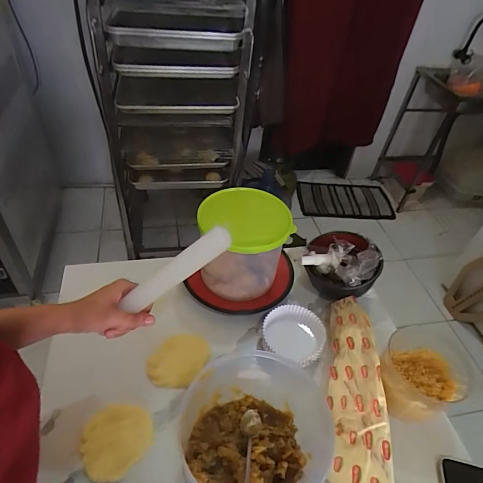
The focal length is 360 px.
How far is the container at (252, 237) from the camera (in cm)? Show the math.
Edge pixels: (245, 187), (245, 301)
Physical size ≈ 20.4 cm
Size in pixels = 301 - 187 = 114 px
Distance = focal length × physical size / size in pixels = 360 × 20.4 / 114 = 64.4 cm
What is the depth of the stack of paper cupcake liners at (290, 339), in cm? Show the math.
Edge pixels: (263, 320), (323, 348)
Physical size ≈ 11.1 cm
Size in pixels = √((323 - 263)² + (348 - 320)²) = 66 px
Distance = focal length × physical size / size in pixels = 360 × 11.1 / 66 = 60.5 cm
